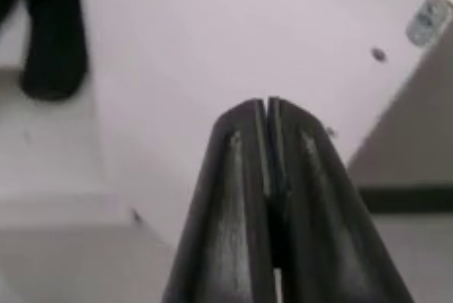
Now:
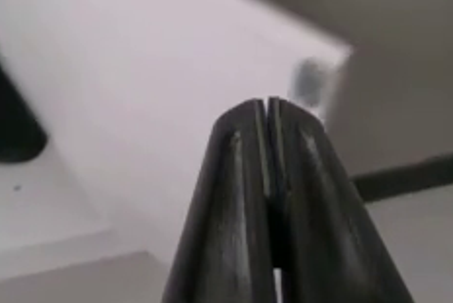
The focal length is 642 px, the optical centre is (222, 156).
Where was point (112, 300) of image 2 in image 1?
[93, 264]
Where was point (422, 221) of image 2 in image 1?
[397, 246]
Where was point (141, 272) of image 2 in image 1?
[127, 243]
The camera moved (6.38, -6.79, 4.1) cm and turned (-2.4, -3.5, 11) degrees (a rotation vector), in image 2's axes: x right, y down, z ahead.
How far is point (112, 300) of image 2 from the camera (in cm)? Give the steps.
In image 1: (93, 264)
Lens distortion: small
With the camera's turn undone = (93, 264) rotated by (2.4, 3.5, -11) degrees = (154, 254)
Parallax in y = 254 − 300 = -46 px
Pixels from centre = 254 − 156 = 98 px
Depth = (focal length × move down − pixels from centre × move ahead) / parallax = (642 × (-6.79) − 98 × 4.1) / (-46) = (-4359.18 − 401.8) / (-46) = -4760.98 / (-46) = 103.5 cm
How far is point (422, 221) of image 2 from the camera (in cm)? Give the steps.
In image 1: (397, 246)
Lens distortion: small
With the camera's turn undone = (397, 246) rotated by (2.4, 3.5, -11) degrees = (451, 181)
Parallax in y = 181 − 221 = -40 px
Pixels from centre = 181 − 156 = 25 px
Depth = (focal length × move down − pixels from centre × move ahead) / parallax = (642 × (-6.79) − 25 × 4.1) / (-40) = (-4359.18 − 102.5) / (-40) = -4461.68 / (-40) = 111.5 cm
